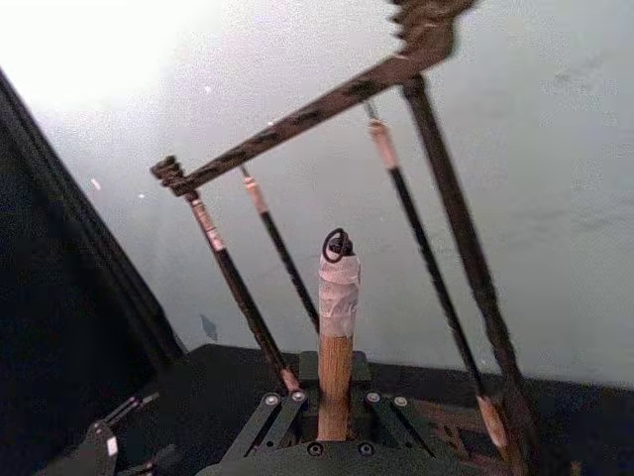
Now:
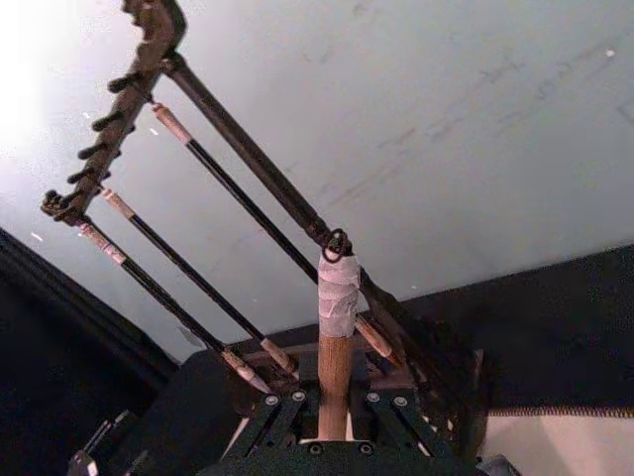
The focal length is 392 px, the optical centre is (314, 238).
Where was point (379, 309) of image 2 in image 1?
[515, 396]
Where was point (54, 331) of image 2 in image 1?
[80, 280]
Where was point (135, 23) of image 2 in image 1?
[399, 35]
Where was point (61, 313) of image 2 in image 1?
[92, 265]
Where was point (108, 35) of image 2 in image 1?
[269, 25]
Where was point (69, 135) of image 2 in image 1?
[180, 103]
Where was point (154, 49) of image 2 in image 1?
[405, 65]
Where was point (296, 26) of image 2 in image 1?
[480, 75]
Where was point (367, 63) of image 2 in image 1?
[542, 133]
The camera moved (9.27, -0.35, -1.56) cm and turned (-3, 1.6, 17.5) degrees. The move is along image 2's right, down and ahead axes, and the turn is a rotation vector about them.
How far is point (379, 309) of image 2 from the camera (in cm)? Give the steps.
Match in image 1: (515, 396)
Lens distortion: small
With the camera's turn undone = (515, 396) rotated by (3, -1.6, -17.5) degrees = (532, 307)
Shift in x = 532 - 379 = 153 px
Pixels from centre = 532 - 314 = 218 px
Depth = (focal length * move right - pixels from centre * move ahead) / shift = (392 * 9.27 - 218 * (-1.56)) / 153 = (3633.84 - (-340.08)) / 153 = 3973.92 / 153 = 26.0 cm
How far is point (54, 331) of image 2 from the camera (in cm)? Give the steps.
Match in image 1: (80, 280)
Lens distortion: small
With the camera's turn undone = (80, 280) rotated by (3, -1.6, -17.5) degrees = (88, 331)
Shift in x = 88 - 54 = 34 px
Pixels from centre = 88 - 314 = -226 px
Depth = (focal length * move right - pixels from centre * move ahead) / shift = (392 * 9.27 - (-226) * (-1.56)) / 34 = (3633.84 - 352.56) / 34 = 3281.28 / 34 = 96.5 cm
